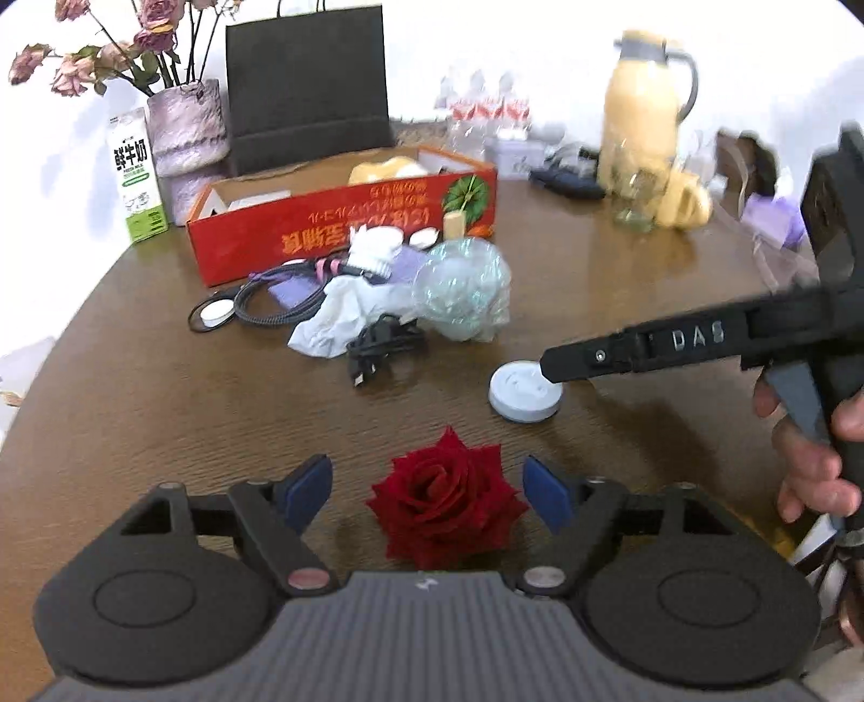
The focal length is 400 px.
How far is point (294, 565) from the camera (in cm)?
6.2
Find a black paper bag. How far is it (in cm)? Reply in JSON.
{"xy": [307, 87], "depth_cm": 49.4}
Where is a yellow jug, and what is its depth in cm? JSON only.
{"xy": [642, 125], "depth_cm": 49.6}
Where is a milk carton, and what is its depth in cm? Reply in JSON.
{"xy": [135, 173], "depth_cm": 47.5}
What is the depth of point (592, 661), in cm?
3.9
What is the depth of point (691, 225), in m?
0.44
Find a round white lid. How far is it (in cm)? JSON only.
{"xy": [524, 391], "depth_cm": 21.3}
